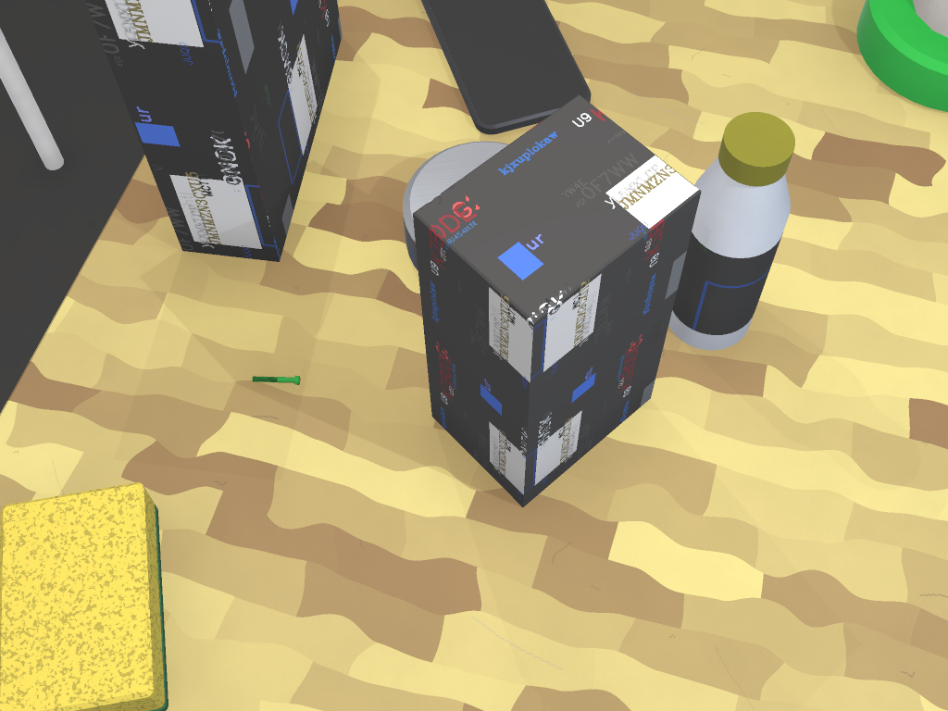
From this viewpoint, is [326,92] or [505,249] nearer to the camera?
[505,249]

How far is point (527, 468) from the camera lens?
52.8cm

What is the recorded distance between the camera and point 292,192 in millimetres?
646

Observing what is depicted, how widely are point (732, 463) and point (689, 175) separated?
0.581 feet

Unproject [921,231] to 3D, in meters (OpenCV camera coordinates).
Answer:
(0.242, -0.067, 0.643)

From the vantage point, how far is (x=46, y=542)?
0.53 meters

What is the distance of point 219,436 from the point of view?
58.6cm

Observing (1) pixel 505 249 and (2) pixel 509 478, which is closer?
(1) pixel 505 249

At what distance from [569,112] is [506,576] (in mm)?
215

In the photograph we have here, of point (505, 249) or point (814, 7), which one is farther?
point (814, 7)

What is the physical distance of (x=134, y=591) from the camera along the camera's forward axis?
51.6cm

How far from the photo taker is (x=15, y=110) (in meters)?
1.79

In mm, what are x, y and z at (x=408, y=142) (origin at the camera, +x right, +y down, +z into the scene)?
(-37, -122, 679)

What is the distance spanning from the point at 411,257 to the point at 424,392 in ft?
0.25

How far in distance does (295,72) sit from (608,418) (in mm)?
246

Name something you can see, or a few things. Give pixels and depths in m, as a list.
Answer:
- bottle (734, 232): 0.523 m
- sponge (82, 604): 0.513 m

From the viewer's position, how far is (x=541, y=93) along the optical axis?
0.69 meters

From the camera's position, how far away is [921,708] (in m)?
0.52
